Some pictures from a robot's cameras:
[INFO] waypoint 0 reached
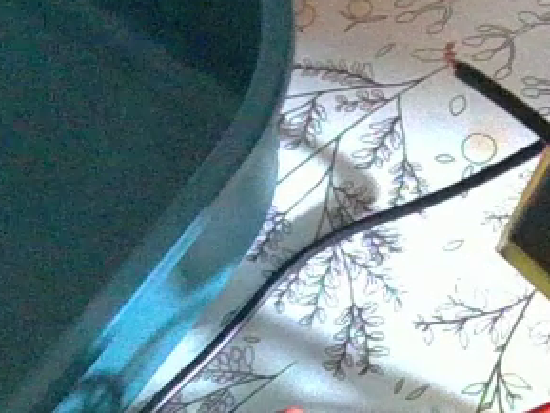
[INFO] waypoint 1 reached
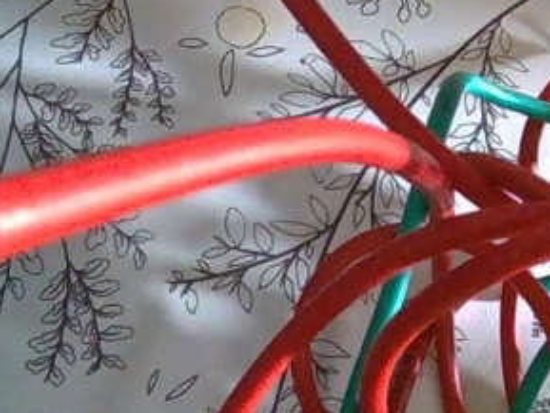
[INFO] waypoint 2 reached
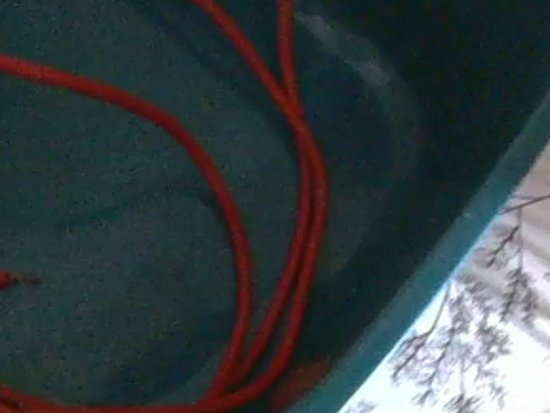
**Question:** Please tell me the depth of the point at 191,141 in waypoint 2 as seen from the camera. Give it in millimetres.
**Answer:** ~189 mm

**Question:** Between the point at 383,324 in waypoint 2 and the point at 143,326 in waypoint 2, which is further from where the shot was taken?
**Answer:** the point at 143,326 in waypoint 2

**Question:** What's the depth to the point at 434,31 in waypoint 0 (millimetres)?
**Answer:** ~206 mm

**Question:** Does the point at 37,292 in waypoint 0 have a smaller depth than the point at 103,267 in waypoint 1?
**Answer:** nope

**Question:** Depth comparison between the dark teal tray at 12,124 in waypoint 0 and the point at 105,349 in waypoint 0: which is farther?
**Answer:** the dark teal tray at 12,124 in waypoint 0

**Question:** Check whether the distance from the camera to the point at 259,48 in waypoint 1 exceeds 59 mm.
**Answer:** yep

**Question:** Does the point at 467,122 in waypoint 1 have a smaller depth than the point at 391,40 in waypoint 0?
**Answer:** yep

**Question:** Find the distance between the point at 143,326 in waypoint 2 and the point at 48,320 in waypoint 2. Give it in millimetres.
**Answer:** ~20 mm

